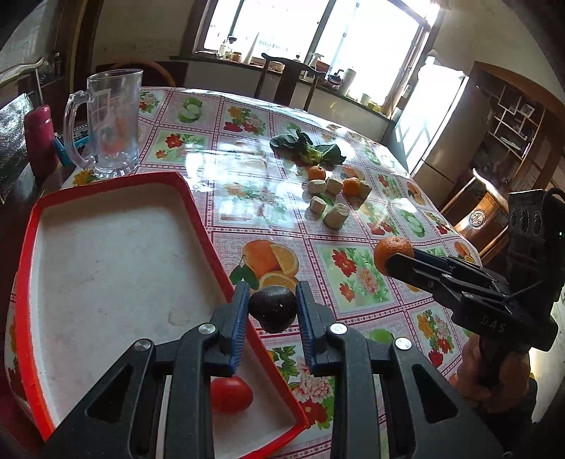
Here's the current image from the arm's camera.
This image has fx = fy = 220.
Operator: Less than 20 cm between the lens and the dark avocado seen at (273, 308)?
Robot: yes
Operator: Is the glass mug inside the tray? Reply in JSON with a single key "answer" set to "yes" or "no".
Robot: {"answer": "no"}
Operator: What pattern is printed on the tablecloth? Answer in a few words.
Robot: fruit and red flowers
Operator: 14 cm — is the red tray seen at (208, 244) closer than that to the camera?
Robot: no
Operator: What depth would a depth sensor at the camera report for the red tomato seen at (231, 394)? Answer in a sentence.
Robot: As far as I can tell, the red tomato seen at (231, 394) is 11 cm from the camera.
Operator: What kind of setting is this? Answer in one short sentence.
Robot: It is an indoor room with a long table near large, bright windows.
